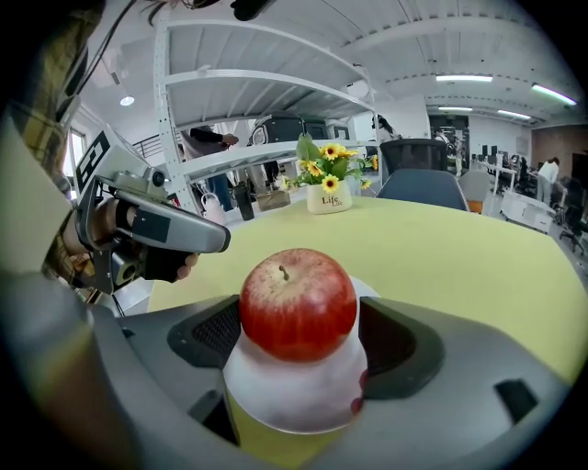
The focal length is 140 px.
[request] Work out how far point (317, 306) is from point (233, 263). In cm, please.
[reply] around 22.6 centimetres
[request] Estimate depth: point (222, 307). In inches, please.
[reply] around 2.6 inches
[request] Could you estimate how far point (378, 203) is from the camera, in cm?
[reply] around 35.1 centimetres
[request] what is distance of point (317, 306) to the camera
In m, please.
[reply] around 0.060 metres
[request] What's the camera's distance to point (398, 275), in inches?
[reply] around 5.7 inches
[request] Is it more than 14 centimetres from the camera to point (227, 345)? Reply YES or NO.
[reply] NO
